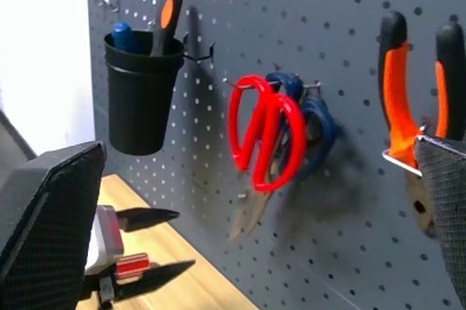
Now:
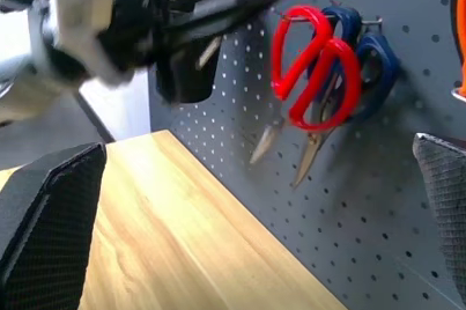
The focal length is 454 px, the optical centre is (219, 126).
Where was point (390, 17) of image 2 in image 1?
[327, 82]
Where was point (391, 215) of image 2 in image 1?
[335, 257]
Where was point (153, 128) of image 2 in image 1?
hidden
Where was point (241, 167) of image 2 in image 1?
[192, 211]
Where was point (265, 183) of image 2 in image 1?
[216, 227]
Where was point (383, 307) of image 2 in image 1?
out of view
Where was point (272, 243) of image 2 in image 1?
[225, 286]
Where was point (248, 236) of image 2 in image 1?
[201, 280]
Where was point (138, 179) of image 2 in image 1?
hidden
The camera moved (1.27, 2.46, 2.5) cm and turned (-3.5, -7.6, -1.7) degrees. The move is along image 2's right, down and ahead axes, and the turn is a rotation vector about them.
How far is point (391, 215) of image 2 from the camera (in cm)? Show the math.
In image 1: (335, 257)
Lens distortion: small
Without the rotation = (335, 257) rotated by (3.5, 7.6, 1.7) degrees = (396, 237)
Disparity in y = 237 − 215 = 22 px
Pixels from centre = 237 − 126 = 111 px
Depth = (focal length × move down − pixels from centre × move ahead) ÷ disparity = (454 × 2.46 − 111 × 2.5) ÷ 22 = (1116.84 − 277.5) ÷ 22 = 839.34 ÷ 22 = 38.2 cm
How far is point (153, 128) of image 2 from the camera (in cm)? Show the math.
In image 1: hidden, so can't triangulate
Estimated depth ≈ 83.7 cm
